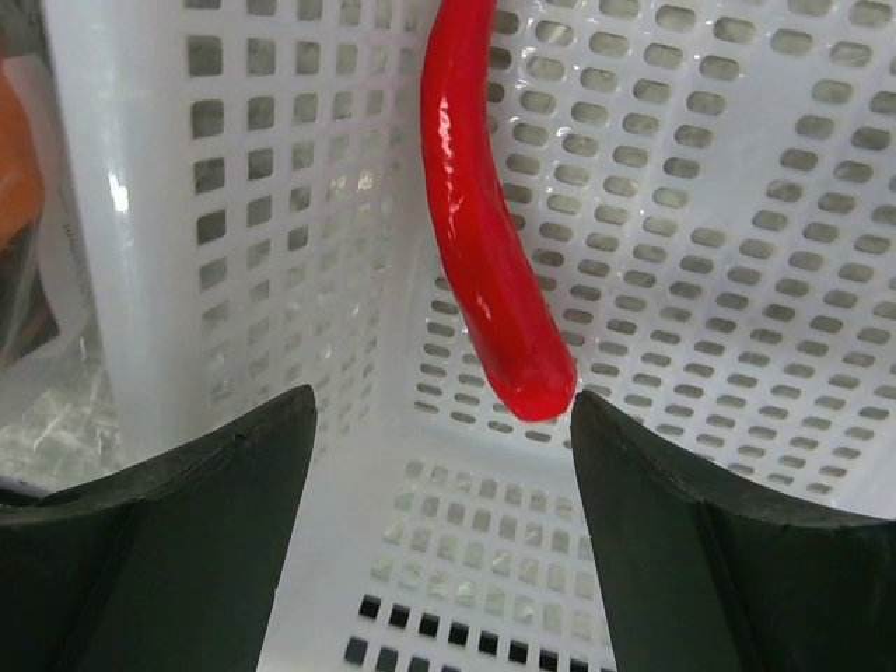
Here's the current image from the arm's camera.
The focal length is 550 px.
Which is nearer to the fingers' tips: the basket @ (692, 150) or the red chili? the red chili
